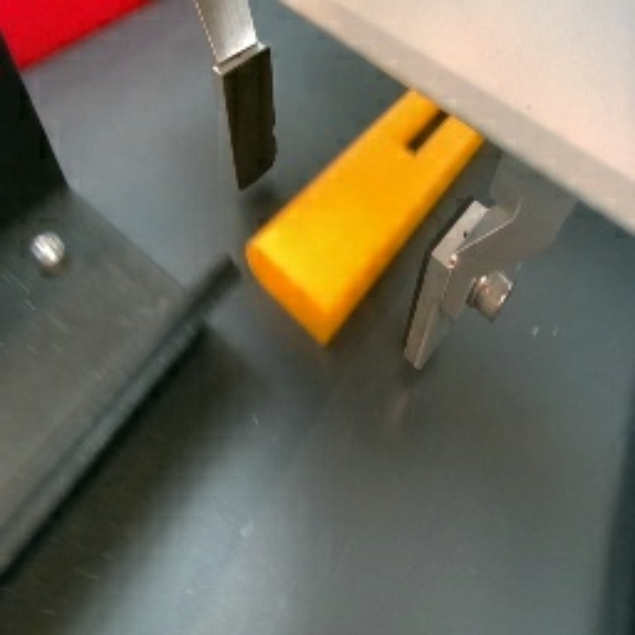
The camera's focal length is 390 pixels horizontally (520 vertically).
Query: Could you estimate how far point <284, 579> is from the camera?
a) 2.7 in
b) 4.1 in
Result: b) 4.1 in
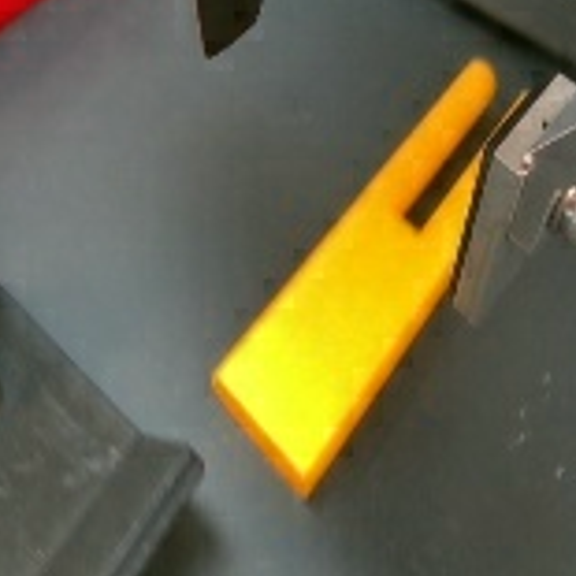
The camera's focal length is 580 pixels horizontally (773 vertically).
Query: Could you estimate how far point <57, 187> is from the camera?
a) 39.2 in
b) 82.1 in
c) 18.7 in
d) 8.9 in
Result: d) 8.9 in
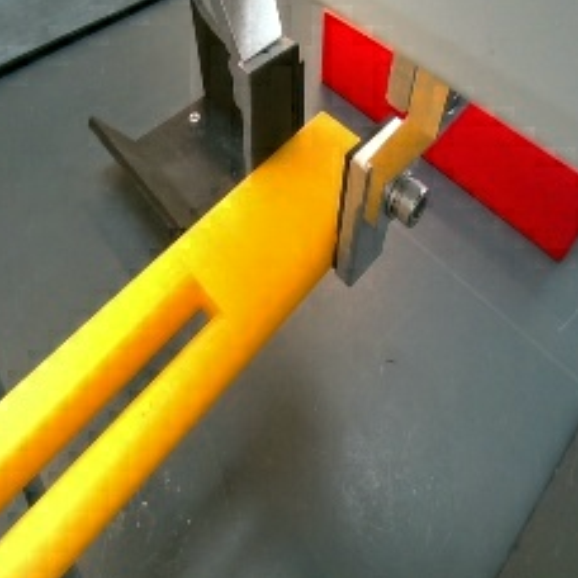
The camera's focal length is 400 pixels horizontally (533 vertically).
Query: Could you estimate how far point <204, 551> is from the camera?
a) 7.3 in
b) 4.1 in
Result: a) 7.3 in
